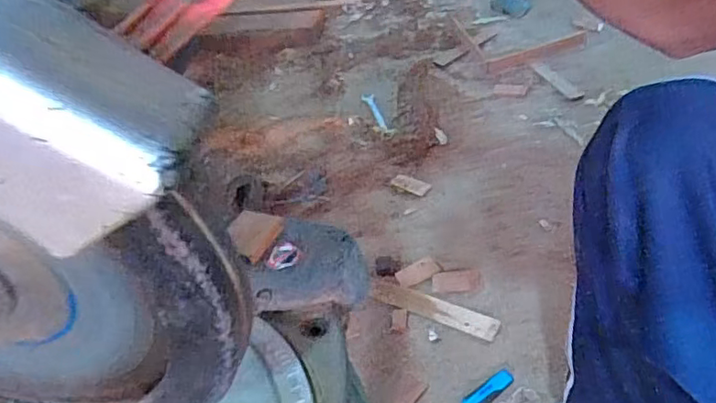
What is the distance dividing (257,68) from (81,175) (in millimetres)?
1437

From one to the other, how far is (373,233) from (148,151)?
928 millimetres

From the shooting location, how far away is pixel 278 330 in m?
0.372

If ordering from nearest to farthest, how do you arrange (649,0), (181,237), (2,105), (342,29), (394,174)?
(2,105) < (181,237) < (649,0) < (394,174) < (342,29)

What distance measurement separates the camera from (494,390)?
2.539ft

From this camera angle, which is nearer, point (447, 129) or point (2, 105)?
point (2, 105)

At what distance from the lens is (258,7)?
1.787m

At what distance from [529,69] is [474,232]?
562 mm

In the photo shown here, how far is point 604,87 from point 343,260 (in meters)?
1.078

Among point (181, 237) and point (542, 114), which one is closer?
point (181, 237)

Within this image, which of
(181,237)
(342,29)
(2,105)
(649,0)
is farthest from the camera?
(342,29)

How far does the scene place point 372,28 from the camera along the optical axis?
165.5cm

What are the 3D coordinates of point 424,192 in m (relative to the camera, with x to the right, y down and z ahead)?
(0.132, -0.019, 1.130)

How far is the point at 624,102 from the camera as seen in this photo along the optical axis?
39.9cm

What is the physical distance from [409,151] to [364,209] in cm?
20.1

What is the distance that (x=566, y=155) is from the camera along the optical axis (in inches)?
45.04

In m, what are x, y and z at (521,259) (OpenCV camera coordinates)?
(0.278, 0.098, 0.957)

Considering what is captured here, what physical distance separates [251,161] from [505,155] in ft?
1.771

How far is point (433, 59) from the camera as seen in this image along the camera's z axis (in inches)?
59.23

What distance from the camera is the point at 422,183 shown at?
1.151 meters

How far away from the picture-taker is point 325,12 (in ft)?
5.748

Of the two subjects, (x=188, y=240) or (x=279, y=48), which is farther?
(x=279, y=48)

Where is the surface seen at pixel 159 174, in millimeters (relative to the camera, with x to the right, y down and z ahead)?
(-46, -6, 138)
